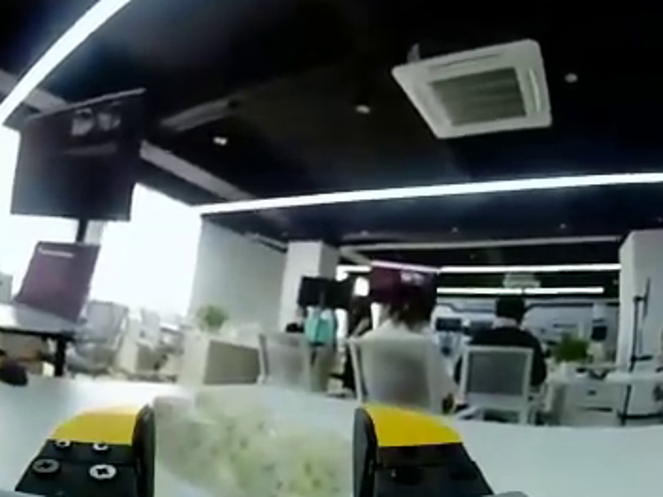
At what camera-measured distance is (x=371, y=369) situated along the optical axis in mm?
1660

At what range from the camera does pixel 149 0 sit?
219.4 cm

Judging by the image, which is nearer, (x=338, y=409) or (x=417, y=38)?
(x=338, y=409)

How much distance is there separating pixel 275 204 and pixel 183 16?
9.390 ft

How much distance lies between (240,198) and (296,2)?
3.334 m

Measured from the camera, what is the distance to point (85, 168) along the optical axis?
3.124ft

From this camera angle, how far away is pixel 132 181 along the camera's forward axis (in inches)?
36.57

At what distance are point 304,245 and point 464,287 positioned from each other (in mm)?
2446

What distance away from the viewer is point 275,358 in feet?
7.870

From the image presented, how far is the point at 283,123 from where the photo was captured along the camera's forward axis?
362.5 cm

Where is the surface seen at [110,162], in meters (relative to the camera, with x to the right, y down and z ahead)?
(-0.581, -0.230, 0.927)

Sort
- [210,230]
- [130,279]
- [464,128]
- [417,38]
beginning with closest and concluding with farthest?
[417,38] < [464,128] < [130,279] < [210,230]

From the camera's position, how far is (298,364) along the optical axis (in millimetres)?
2368

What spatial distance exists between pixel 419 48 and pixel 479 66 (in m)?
0.422

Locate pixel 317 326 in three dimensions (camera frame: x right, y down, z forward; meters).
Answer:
(-0.128, 0.788, 3.998)

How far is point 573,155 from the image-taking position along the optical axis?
3.073 metres

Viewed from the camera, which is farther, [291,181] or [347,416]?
[291,181]

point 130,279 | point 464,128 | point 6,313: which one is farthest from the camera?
point 130,279

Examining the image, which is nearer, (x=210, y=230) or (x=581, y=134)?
(x=581, y=134)

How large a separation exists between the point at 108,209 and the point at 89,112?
1.117 feet

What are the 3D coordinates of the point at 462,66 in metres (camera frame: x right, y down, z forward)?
(0.871, -1.106, 2.242)

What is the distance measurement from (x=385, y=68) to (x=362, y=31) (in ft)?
1.330

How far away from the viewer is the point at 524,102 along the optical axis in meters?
2.446
